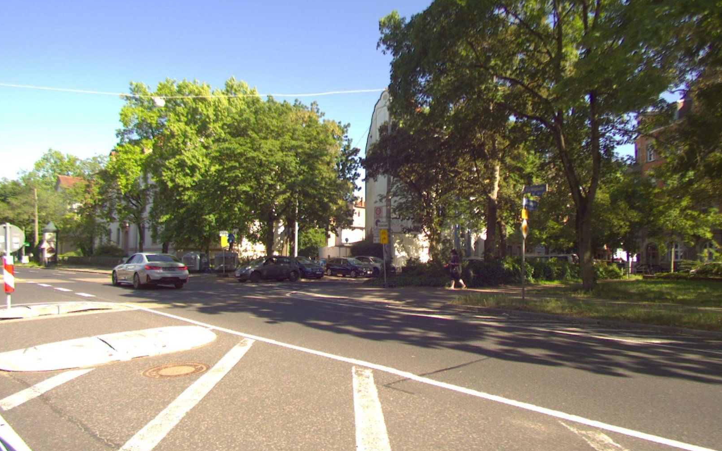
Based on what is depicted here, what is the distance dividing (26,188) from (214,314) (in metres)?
60.6

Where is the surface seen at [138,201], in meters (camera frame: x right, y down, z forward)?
(-23.53, -2.45, 47.34)

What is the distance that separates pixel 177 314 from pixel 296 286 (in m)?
12.9

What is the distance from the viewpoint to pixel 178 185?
3514 centimetres

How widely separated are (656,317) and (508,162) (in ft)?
39.1

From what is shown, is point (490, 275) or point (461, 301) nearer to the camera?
point (461, 301)

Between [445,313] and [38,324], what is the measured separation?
9.73 metres

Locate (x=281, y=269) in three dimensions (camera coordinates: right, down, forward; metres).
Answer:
(-4.47, 2.39, 25.11)

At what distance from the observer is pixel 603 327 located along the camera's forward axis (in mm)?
10069

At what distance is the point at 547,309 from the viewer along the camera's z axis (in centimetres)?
1212

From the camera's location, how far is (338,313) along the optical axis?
11.9 meters

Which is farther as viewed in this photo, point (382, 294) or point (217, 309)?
point (382, 294)

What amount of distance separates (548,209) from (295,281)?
18548 mm

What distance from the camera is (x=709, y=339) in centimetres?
863

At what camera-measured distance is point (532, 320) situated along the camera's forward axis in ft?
36.4

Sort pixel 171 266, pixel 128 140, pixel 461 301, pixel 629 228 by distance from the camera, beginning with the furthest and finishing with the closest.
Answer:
1. pixel 128 140
2. pixel 629 228
3. pixel 171 266
4. pixel 461 301

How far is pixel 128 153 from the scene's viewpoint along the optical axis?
40468 mm

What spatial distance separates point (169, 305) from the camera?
1250 centimetres

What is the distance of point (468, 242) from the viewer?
55973mm

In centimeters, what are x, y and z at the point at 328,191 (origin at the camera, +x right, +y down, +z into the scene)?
(-192, -196, 2664)

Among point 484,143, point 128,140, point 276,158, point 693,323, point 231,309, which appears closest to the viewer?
point 693,323

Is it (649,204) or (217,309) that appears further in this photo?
(649,204)

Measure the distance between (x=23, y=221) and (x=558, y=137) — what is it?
233 feet
